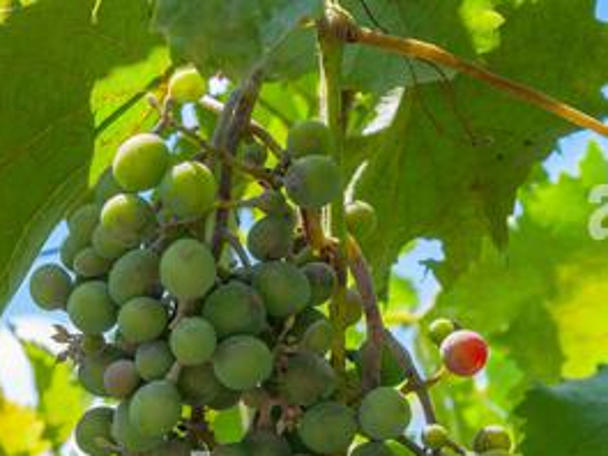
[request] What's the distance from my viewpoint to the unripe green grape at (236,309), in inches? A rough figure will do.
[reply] 22 inches
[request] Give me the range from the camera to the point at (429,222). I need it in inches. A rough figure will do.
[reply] 29 inches
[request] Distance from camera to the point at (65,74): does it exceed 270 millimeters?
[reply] yep
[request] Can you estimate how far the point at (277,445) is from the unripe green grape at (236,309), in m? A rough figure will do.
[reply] 0.03 meters
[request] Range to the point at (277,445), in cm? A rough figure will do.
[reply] 56 centimeters
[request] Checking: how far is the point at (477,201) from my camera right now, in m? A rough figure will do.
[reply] 0.72 meters
